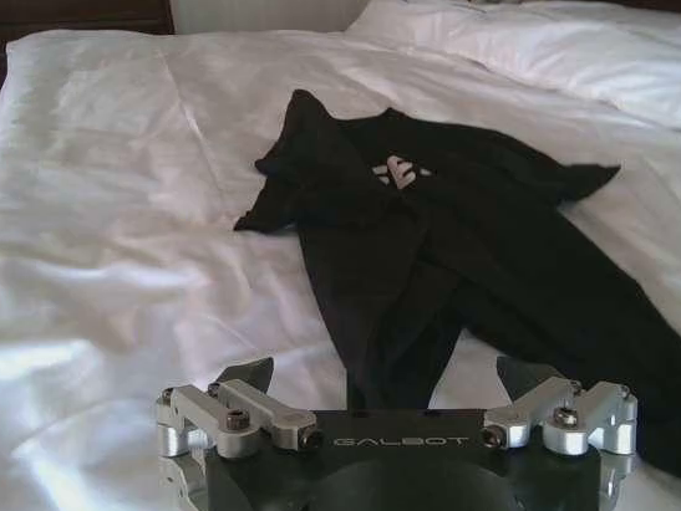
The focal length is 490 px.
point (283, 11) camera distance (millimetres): 3444
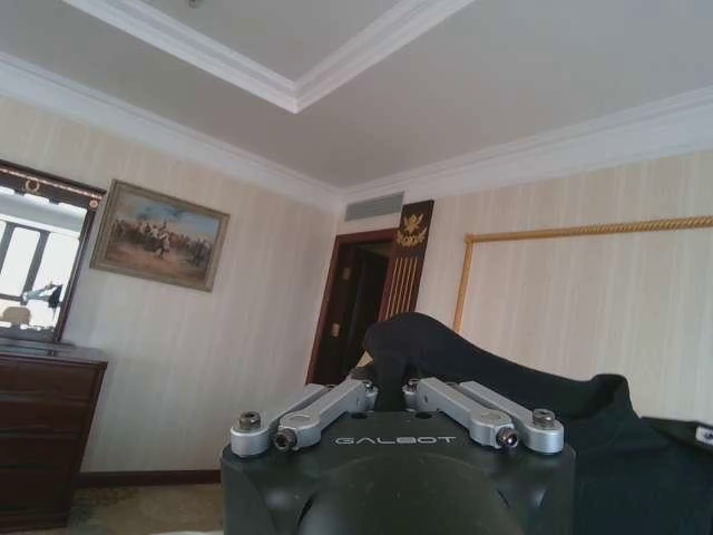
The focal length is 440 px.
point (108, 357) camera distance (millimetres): 2863
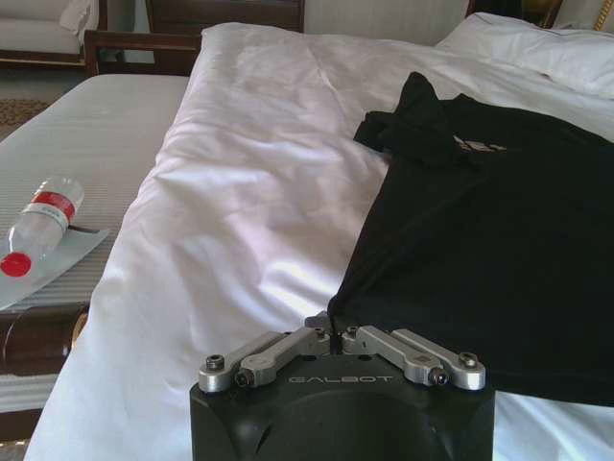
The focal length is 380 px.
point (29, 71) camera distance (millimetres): 2940
